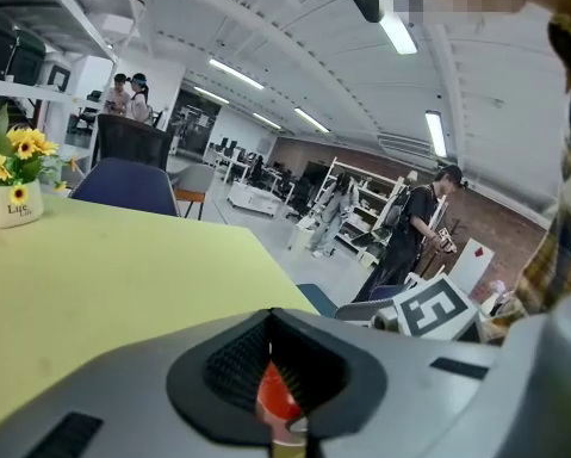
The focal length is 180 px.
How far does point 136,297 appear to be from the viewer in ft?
0.668

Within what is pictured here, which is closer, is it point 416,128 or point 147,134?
point 147,134

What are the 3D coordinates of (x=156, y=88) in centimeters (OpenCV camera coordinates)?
(-338.9, -381.1, 333.8)

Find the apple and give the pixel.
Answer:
(275, 396)

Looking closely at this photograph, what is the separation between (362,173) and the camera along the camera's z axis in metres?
4.366

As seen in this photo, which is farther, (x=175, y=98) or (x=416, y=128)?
(x=175, y=98)

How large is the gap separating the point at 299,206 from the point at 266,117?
2.738 m

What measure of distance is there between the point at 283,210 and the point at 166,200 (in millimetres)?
4194

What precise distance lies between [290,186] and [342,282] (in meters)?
2.928

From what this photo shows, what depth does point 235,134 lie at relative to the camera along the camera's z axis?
4.493 metres

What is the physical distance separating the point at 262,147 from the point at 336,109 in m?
2.194

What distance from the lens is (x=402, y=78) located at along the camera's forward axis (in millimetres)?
1807

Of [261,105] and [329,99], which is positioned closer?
[329,99]

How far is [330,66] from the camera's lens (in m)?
2.270

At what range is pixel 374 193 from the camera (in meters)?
4.048

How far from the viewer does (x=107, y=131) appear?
63.6 cm

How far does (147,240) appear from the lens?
0.322 metres

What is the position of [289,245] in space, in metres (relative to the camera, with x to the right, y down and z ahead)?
(0.058, 0.254, 2.829)
